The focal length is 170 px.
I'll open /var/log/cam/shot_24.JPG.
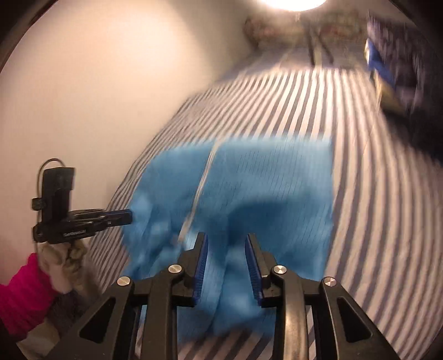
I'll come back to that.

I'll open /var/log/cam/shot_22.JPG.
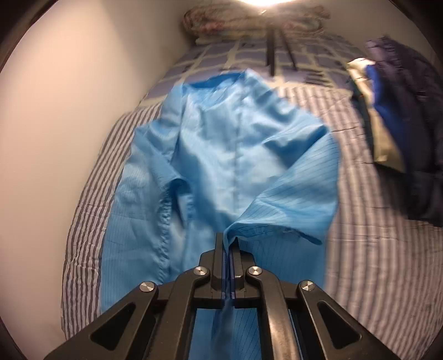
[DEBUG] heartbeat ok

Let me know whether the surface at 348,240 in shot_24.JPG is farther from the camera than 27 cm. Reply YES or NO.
NO

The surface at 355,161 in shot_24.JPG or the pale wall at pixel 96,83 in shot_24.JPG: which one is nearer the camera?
Of the surface at 355,161 in shot_24.JPG and the pale wall at pixel 96,83 in shot_24.JPG, the one in front from the camera's view is the surface at 355,161 in shot_24.JPG.

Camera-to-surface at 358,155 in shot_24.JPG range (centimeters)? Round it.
The camera is separated from the surface at 358,155 in shot_24.JPG by 21 cm.

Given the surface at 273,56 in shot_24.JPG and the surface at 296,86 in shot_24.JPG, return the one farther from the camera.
Given the surface at 273,56 in shot_24.JPG and the surface at 296,86 in shot_24.JPG, the farther one from the lens is the surface at 273,56 in shot_24.JPG.

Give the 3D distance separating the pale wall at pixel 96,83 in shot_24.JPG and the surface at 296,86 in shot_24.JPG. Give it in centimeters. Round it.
The estimated distance from the surface at 296,86 in shot_24.JPG to the pale wall at pixel 96,83 in shot_24.JPG is 60 cm.

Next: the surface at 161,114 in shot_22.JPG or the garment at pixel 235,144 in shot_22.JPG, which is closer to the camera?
In the depth comparison of the surface at 161,114 in shot_22.JPG and the garment at pixel 235,144 in shot_22.JPG, the closer one is the garment at pixel 235,144 in shot_22.JPG.

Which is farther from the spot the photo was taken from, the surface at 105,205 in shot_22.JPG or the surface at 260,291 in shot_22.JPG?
Of the two, the surface at 105,205 in shot_22.JPG and the surface at 260,291 in shot_22.JPG, the farther is the surface at 105,205 in shot_22.JPG.

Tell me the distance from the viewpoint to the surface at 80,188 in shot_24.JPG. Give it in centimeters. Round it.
The distance between the lens and the surface at 80,188 in shot_24.JPG is 41 cm.

